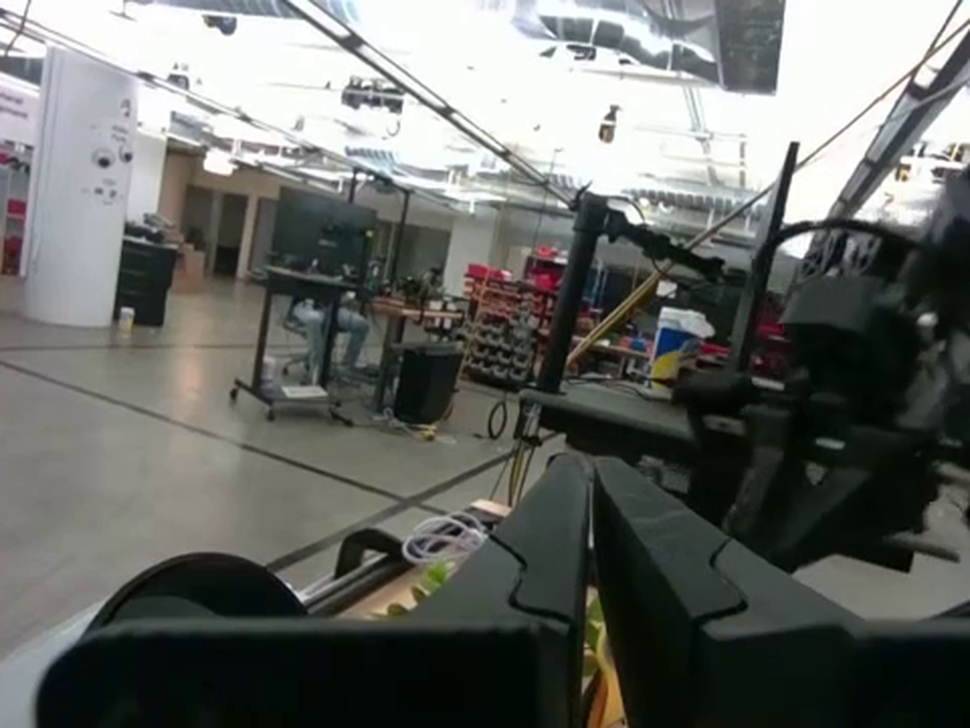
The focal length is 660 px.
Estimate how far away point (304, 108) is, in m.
5.010
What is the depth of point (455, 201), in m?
5.147
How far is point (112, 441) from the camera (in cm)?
286.0
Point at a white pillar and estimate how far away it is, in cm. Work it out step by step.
Pixel: (81, 193)
Endpoints: (66, 323), (94, 60)
Span in pixels = √((94 - 66)² + (323 - 60)²) = 264 px
True span ≈ 166.6 cm
Distance from the camera = focal length × true span / span in pixels = 660 × 166.6 / 264 = 416.5 cm
